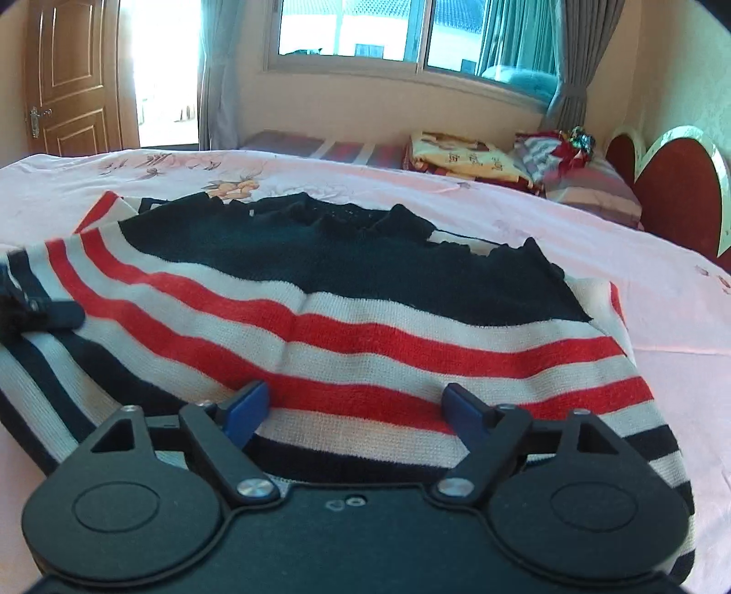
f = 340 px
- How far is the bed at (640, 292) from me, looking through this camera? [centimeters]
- approx. 27.8 centimeters
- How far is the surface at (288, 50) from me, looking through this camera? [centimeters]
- approx. 149.4 centimeters
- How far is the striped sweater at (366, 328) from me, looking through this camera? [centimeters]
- approx. 17.7 centimeters
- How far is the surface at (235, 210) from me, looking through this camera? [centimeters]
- approx. 27.9 centimeters
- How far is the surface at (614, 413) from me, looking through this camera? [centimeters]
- approx. 13.9 centimeters
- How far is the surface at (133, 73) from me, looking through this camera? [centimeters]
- approx. 157.8 centimeters
